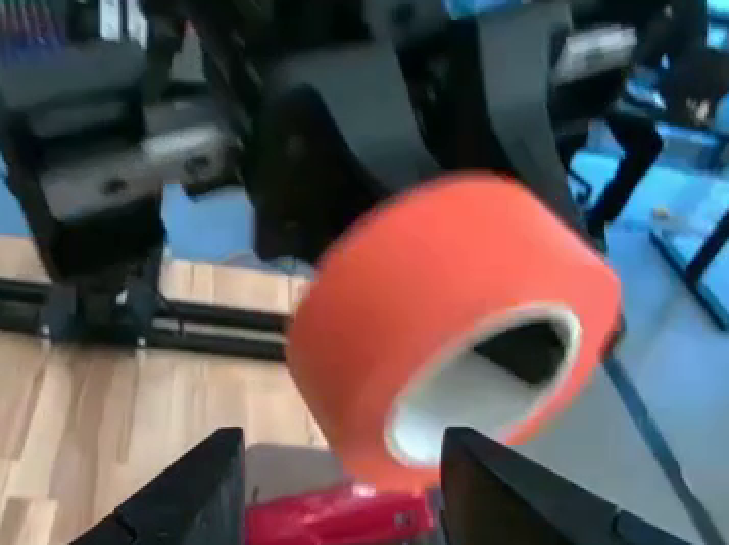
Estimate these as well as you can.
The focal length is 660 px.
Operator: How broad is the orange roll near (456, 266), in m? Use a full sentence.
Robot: The orange roll near (456, 266) measures 0.06 m across.
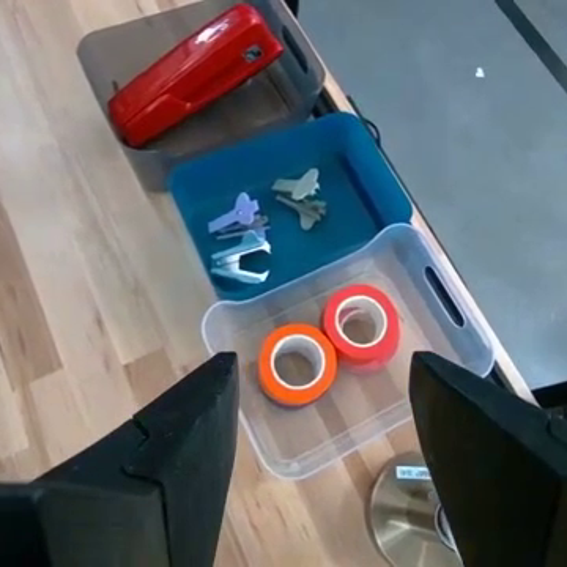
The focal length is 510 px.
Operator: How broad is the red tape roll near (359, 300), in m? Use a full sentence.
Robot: The red tape roll near (359, 300) measures 0.06 m across.
